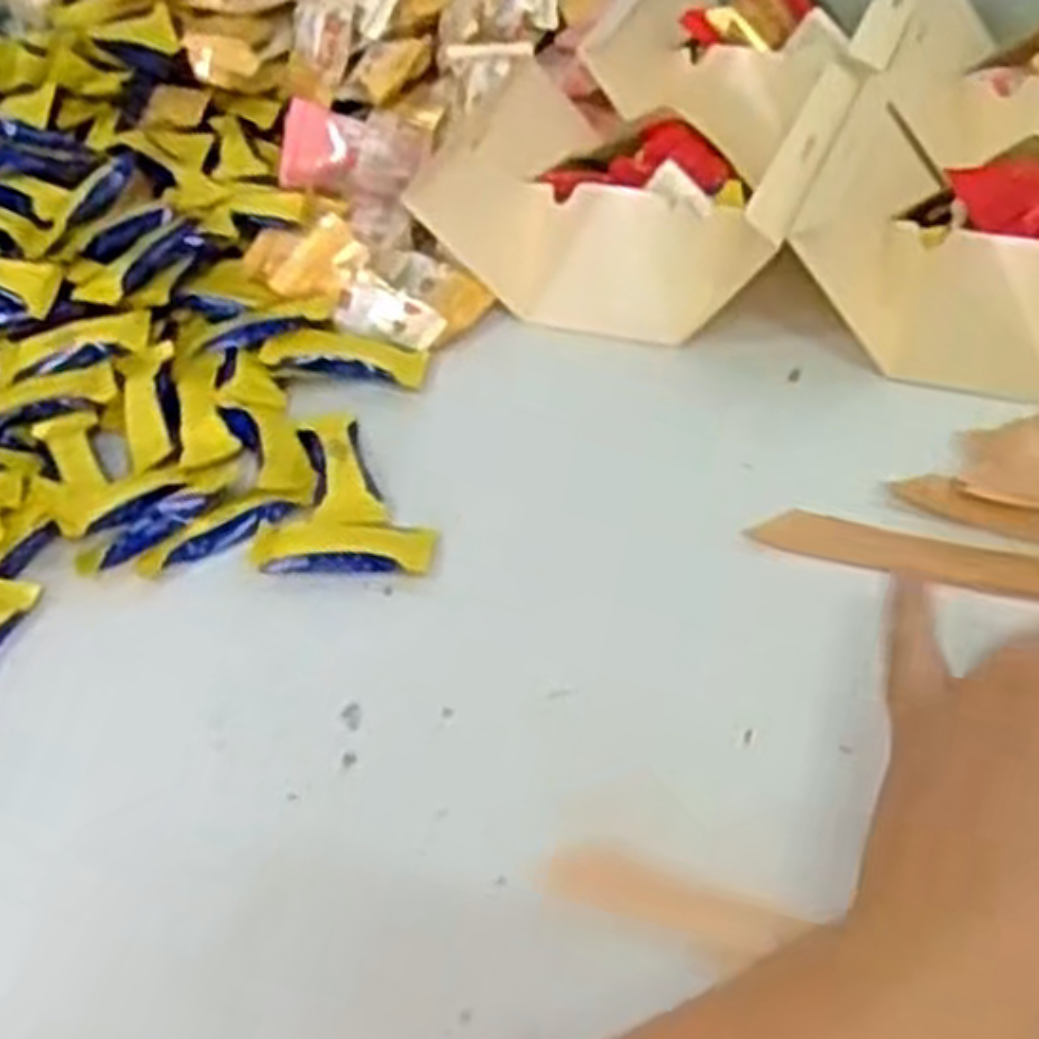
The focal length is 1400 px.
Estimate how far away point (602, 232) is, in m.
0.587
